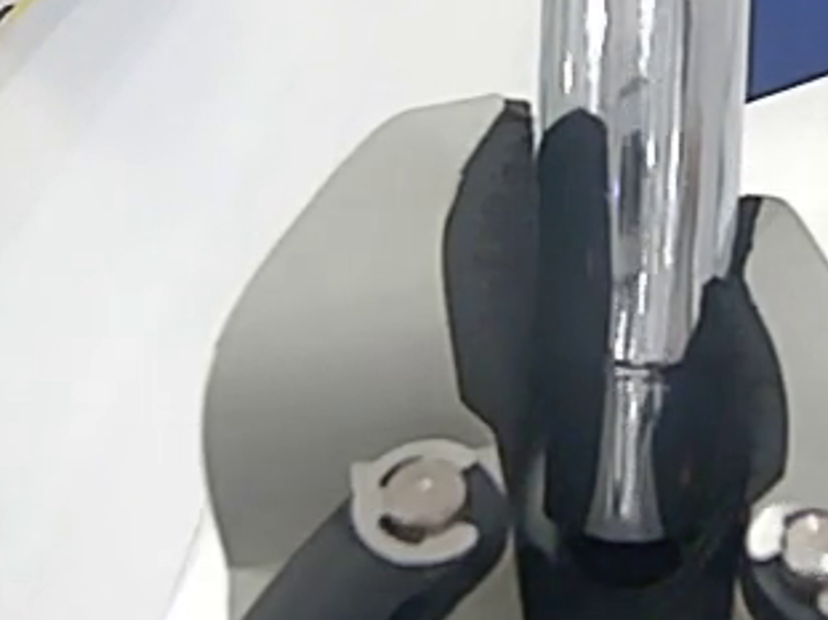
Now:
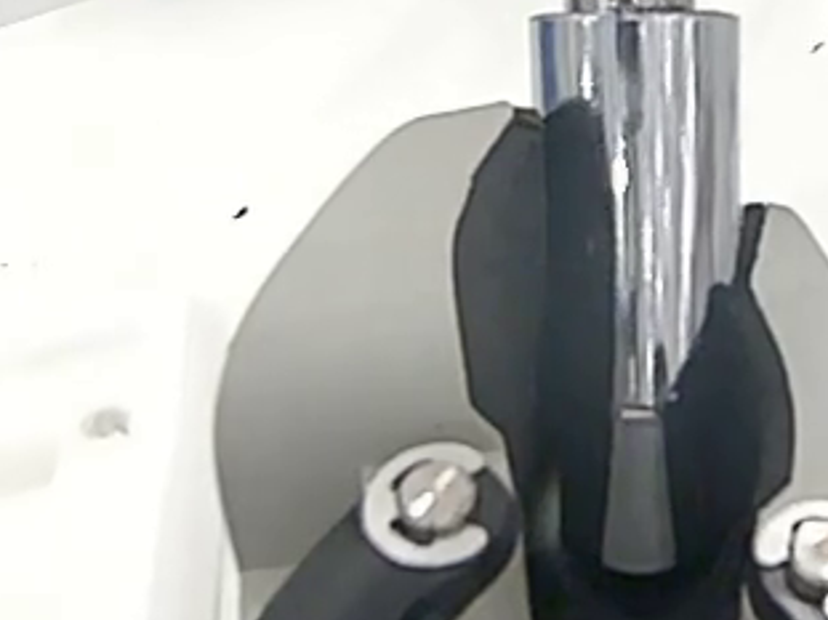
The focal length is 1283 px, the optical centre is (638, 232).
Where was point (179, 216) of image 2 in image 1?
hidden
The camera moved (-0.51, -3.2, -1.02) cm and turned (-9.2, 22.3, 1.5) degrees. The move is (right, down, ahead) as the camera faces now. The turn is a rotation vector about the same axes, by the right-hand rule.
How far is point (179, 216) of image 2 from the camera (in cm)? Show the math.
In image 1: hidden, so can't triangulate
Depth by eye ≈ 54.3 cm
